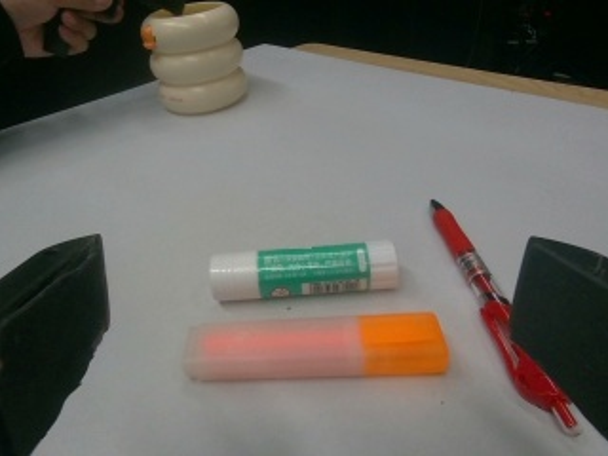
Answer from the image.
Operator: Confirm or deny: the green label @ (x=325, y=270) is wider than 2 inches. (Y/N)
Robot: N.
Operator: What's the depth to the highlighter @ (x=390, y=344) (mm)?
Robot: Maybe 174 millimetres.
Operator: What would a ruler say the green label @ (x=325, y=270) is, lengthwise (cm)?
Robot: Maybe 5.6 centimetres.
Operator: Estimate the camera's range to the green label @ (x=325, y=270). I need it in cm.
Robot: That's 20.8 centimetres.
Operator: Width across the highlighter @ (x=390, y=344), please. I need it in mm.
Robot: Maybe 26 millimetres.
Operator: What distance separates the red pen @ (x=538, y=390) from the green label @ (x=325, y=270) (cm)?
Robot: ~9.9 centimetres
